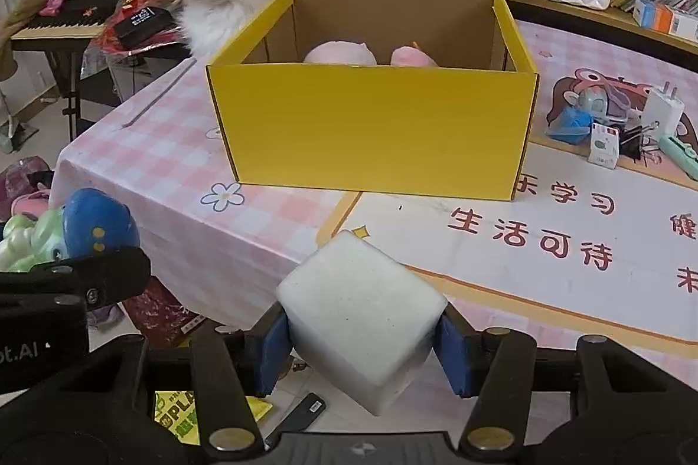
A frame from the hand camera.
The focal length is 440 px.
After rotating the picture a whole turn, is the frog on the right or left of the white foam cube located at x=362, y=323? Left
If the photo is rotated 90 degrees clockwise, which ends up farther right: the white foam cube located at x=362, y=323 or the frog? The frog
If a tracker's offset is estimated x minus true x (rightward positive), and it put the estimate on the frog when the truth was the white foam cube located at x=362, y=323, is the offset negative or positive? Negative
